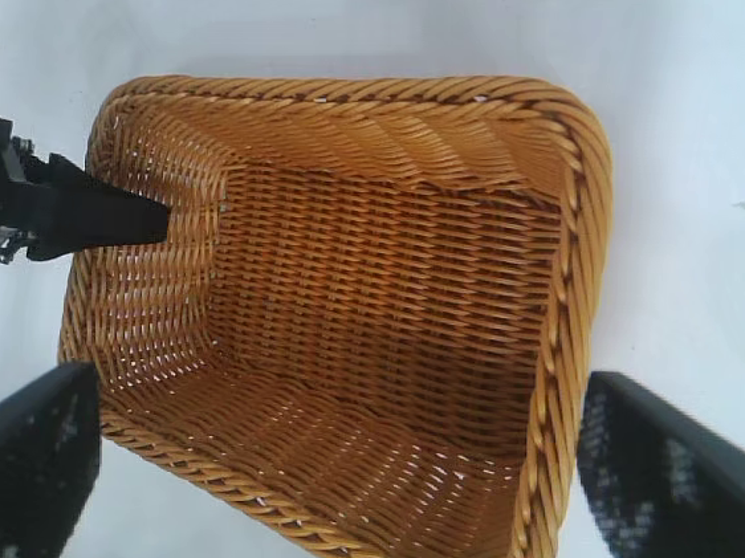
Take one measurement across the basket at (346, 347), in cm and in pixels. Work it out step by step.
True size ≈ 18.4 cm
Edge pixels: (296, 541), (365, 81)
Size in pixels = √((365 - 296)² + (541 - 81)²) = 465 px
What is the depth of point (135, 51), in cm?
46.5
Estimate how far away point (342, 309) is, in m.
0.358
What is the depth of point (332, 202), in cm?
36.5
